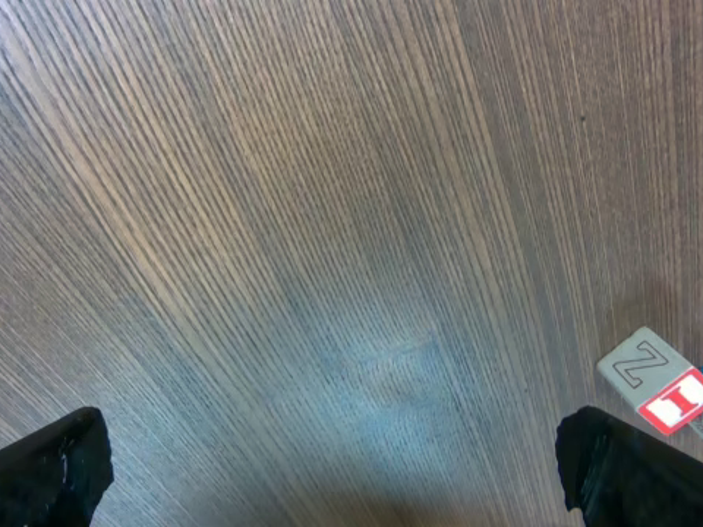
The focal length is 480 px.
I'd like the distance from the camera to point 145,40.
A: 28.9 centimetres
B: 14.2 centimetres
B
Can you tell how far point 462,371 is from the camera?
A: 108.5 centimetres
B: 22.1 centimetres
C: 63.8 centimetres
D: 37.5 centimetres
B
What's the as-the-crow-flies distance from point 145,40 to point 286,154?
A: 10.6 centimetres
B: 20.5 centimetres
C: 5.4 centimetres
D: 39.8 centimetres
C
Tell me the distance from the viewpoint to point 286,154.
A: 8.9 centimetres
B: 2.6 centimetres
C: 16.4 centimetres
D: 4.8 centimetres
C
